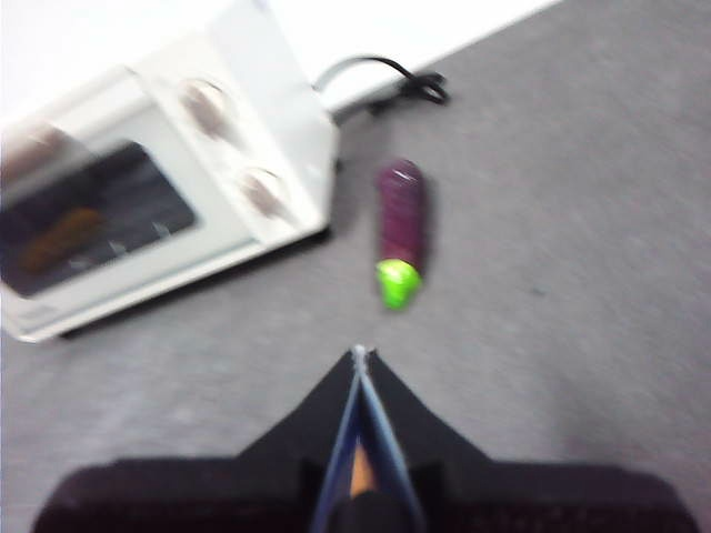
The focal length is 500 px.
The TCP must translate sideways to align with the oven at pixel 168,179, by 161 mm to the left.
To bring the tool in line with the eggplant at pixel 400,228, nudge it right.
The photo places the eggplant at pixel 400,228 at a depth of 377 mm.
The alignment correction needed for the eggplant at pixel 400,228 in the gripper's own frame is 28 mm to the right and 38 mm down.
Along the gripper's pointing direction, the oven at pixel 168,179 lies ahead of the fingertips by 297 mm.
